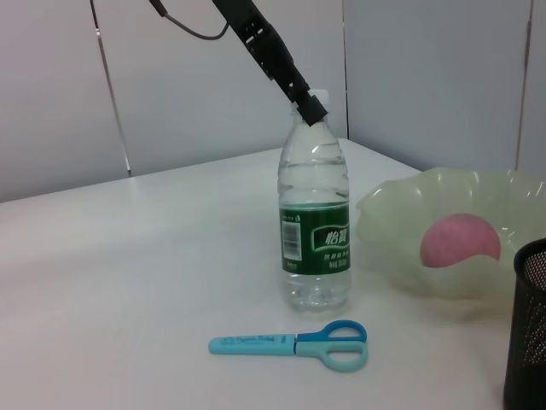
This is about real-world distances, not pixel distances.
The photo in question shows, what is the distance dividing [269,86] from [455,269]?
0.580 metres

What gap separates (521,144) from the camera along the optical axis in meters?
0.586

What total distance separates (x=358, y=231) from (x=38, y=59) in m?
0.545

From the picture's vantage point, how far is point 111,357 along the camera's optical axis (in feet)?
1.369

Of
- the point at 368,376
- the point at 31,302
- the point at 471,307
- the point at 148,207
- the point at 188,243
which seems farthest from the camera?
the point at 148,207

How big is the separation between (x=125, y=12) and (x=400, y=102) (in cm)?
43.2

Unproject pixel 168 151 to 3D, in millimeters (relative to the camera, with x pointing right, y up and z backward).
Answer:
(-184, 90, -864)

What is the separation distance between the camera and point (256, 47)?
1.260 ft

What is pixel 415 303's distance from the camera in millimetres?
450

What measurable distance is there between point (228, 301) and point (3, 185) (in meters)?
0.497

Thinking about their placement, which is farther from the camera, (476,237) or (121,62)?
(121,62)

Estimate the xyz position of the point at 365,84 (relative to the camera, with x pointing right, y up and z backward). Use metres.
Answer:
(0.148, 0.206, -0.886)

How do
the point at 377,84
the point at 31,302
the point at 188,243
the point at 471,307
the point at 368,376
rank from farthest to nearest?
the point at 377,84
the point at 188,243
the point at 31,302
the point at 471,307
the point at 368,376

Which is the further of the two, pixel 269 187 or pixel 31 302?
pixel 269 187

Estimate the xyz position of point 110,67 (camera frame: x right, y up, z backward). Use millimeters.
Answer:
(-253, 209, -784)

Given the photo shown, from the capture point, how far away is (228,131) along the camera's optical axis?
0.892 m

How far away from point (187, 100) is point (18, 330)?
0.484 metres

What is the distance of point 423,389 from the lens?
35.7 centimetres

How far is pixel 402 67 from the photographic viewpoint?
0.772m

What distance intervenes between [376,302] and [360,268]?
0.062 m

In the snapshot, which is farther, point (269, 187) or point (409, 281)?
point (269, 187)

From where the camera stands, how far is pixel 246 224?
2.076 ft

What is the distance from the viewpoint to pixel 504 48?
0.575 metres
